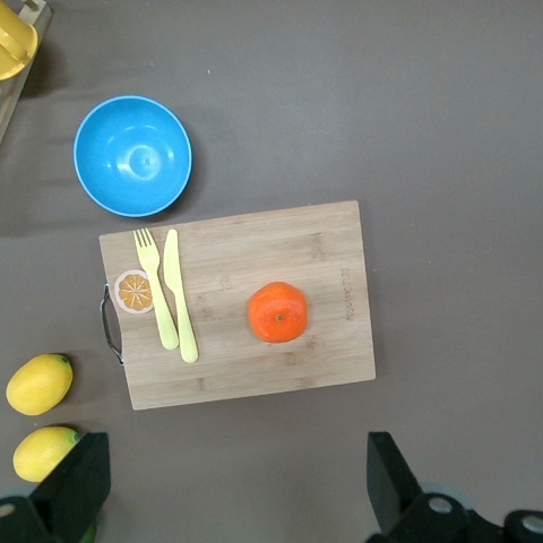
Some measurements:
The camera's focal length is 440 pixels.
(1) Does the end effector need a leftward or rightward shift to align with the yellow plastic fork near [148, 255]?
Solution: Left
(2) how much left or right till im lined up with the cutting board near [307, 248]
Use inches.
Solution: Right 2.3 inches
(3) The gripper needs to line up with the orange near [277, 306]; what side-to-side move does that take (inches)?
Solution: Right 0.9 inches
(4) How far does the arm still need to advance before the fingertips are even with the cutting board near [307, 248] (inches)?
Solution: 15.6 inches
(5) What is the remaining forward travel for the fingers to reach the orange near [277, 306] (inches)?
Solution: 13.4 inches
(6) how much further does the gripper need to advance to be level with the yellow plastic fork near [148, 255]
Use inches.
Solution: 15.3 inches
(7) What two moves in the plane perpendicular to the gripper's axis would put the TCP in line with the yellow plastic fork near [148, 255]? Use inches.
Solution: Left 5.4 inches, up 2.2 inches
